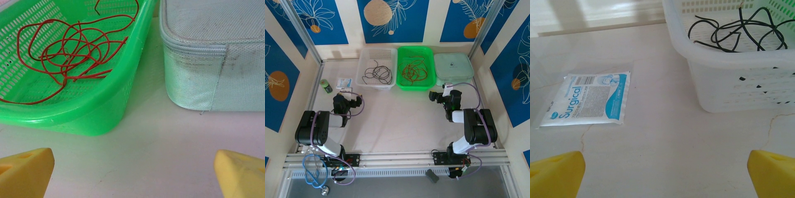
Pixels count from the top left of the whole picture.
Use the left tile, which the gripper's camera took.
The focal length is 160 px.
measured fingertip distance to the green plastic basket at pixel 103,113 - 6.7 centimeters.
